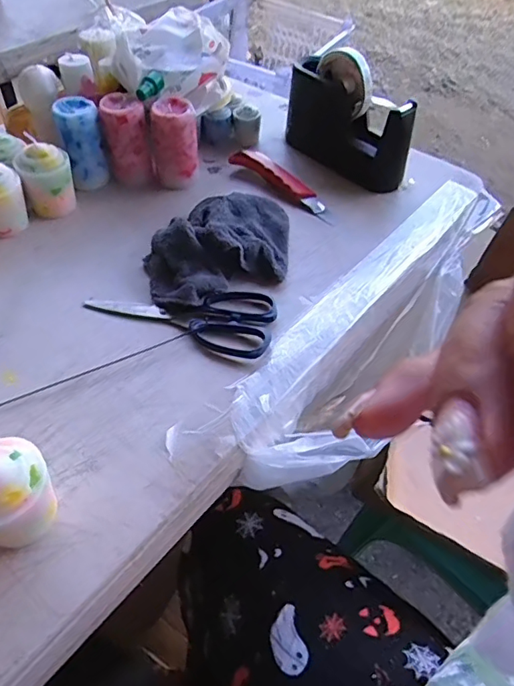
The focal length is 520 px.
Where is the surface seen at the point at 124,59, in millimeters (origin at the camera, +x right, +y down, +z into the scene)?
(-154, -327, 596)

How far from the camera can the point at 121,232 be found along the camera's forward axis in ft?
1.95

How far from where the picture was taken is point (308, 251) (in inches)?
22.29

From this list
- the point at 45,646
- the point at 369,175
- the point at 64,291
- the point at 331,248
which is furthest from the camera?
the point at 369,175

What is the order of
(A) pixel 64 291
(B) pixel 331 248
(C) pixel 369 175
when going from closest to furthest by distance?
(A) pixel 64 291 → (B) pixel 331 248 → (C) pixel 369 175

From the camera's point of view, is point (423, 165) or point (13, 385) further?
point (423, 165)

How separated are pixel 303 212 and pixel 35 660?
50.2 centimetres

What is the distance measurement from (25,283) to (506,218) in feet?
1.81

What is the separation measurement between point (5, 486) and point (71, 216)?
39.0 centimetres

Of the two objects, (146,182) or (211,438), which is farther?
(146,182)

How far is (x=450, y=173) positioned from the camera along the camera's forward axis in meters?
0.69

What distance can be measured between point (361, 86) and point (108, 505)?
21.20 inches

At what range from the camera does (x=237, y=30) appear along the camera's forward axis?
4.213ft

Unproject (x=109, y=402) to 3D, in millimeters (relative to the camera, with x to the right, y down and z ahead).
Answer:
(-123, 49, 429)

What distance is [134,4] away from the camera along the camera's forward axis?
1.19 m

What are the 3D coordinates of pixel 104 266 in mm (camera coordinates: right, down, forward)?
(-163, -81, 551)

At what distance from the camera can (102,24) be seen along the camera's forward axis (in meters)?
0.68

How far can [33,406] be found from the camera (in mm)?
422

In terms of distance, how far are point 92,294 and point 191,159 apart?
8.89 inches

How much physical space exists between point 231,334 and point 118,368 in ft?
0.35

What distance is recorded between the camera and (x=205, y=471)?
1.291 feet

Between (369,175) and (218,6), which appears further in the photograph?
(218,6)

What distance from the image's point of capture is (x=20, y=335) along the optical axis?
479 millimetres
